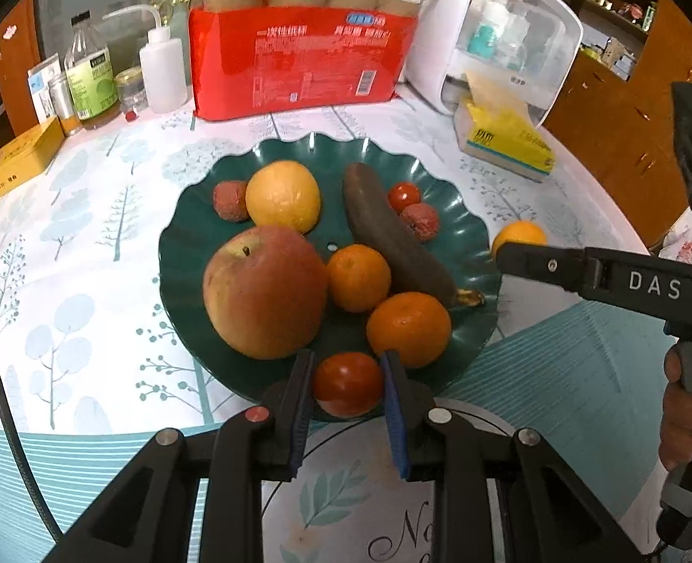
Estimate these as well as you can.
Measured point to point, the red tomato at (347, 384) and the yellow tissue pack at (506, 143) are 35.9 centimetres apart.
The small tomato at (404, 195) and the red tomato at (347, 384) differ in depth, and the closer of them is the red tomato.
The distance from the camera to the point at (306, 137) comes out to 25.7 centimetres.
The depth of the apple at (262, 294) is 12.8 centimetres.
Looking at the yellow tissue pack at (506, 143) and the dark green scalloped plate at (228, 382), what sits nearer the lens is the dark green scalloped plate.
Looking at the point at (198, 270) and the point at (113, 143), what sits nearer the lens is the point at (198, 270).
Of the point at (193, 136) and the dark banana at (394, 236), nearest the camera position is the dark banana at (394, 236).
